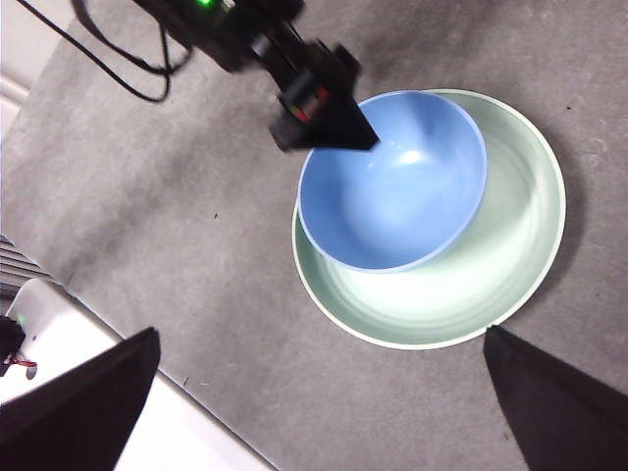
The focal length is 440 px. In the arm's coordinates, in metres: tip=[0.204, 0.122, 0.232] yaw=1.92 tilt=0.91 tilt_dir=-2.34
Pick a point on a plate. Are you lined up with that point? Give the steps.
Plate: at (470, 285)
Where the gripper would land if it went straight down: (475, 394)
Offset right in the image ≈ 0.007 m
Offset up in the image ≈ 0.072 m
Image right, in the arm's axes = (cos(yaw), sin(yaw)) = (cos(1.92), sin(1.92)) = (-0.342, 0.940)
Image up, in the arm's axes = (-sin(yaw), cos(yaw)) = (-0.940, -0.342)
Move = offset right · image right + offset up · image up = 0.007 · (-0.342, 0.940) + 0.072 · (-0.940, -0.342) = (-0.070, -0.018) m
Target = tip + move = (0.204, 0.122) + (-0.070, -0.018) = (0.134, 0.104) m
Length of the move = √((-0.070)² + (-0.018)²) = 0.072 m
Lined up (within 0.02 m)? 0.072 ≥ 0.02, so no
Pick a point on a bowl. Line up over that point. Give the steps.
Bowl: at (392, 182)
Where the gripper would land if it went straight down: (475, 394)
Offset right in the image ≈ -0.040 m
Offset up in the image ≈ 0.161 m
Image right, in the arm's axes = (cos(yaw), sin(yaw)) = (cos(1.92), sin(1.92)) = (-0.342, 0.940)
Image up, in the arm's axes = (-sin(yaw), cos(yaw)) = (-0.940, -0.342)
Move = offset right · image right + offset up · image up = -0.040 · (-0.342, 0.940) + 0.161 · (-0.940, -0.342) = (-0.138, -0.093) m
Target = tip + move = (0.204, 0.122) + (-0.138, -0.093) = (0.066, 0.029) m
Length of the move = √((-0.138)² + (-0.093)²) = 0.166 m
Lined up already (within 0.02 m)? 0.166 ≥ 0.02, so no
